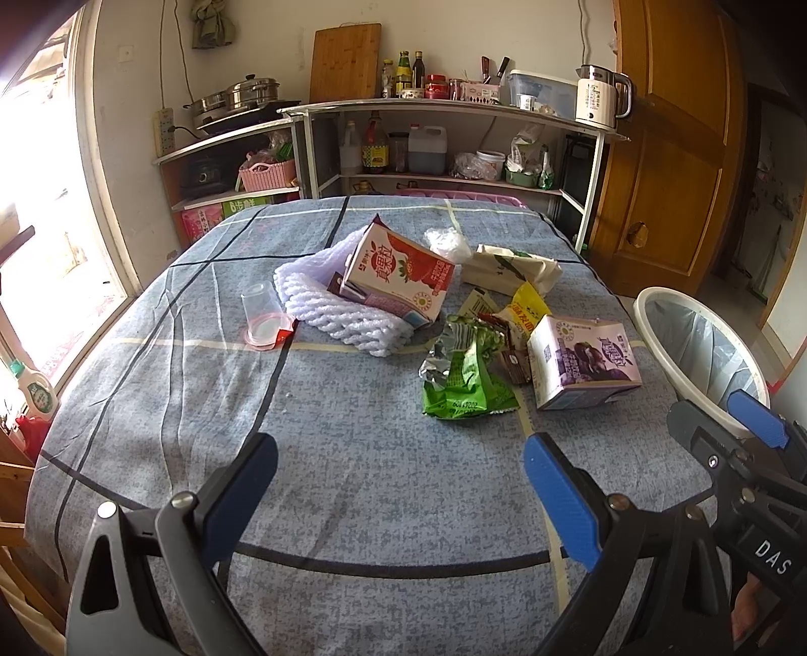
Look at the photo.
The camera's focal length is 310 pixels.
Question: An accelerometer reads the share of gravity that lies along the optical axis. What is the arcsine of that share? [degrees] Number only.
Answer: 40

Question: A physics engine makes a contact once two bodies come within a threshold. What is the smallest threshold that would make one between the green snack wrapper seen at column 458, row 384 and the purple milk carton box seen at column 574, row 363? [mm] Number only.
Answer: 12

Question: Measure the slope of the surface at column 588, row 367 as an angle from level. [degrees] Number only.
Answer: 13

